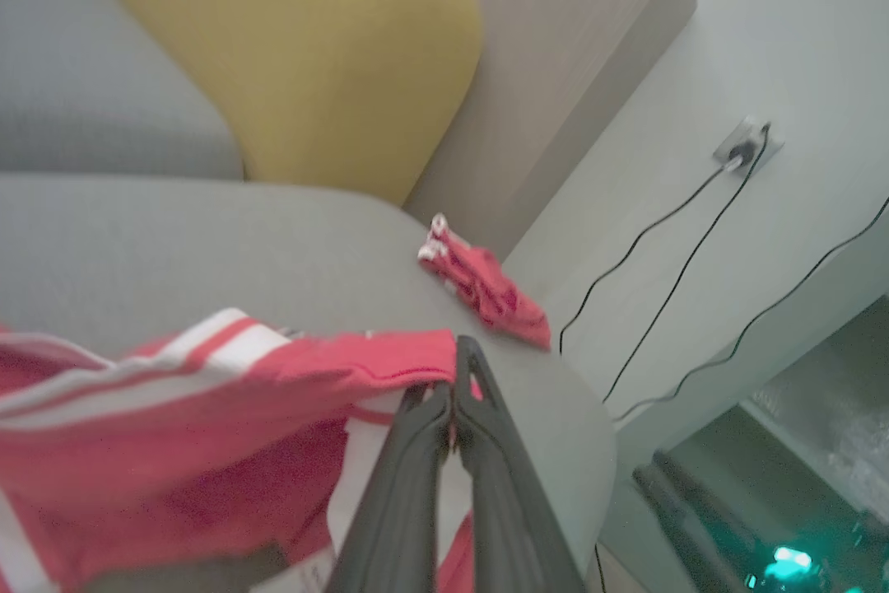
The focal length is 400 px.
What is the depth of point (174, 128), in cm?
50.2
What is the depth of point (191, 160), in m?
0.529
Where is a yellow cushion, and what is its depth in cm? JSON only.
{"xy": [334, 77], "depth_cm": 55.6}
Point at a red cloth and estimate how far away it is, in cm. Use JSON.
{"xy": [466, 266], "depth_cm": 45.7}
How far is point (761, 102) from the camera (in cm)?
74.8
